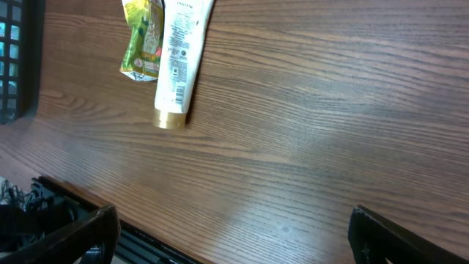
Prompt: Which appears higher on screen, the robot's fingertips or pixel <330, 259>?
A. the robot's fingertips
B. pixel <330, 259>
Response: A

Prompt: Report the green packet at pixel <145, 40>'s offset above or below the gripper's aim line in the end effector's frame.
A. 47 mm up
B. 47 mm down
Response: A

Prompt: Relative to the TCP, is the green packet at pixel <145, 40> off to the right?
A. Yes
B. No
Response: B

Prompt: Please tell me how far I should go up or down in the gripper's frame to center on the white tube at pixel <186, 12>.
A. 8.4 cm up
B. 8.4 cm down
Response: A

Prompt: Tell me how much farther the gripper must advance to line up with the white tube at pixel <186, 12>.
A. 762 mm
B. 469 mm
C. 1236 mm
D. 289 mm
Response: D

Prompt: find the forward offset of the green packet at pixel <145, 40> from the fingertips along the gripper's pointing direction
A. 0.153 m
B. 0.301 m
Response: B

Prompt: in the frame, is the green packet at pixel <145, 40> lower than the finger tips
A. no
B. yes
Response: A

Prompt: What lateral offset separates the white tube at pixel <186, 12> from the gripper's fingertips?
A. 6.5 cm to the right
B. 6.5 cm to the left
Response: B

